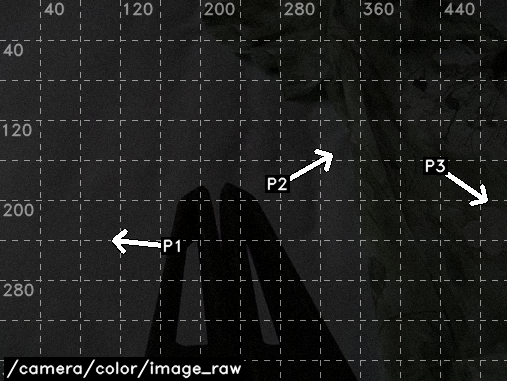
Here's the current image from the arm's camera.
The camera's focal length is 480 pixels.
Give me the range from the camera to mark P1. 318 mm.
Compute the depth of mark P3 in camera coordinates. 408 mm.
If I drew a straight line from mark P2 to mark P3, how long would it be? 125 mm.
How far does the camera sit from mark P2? 436 mm.
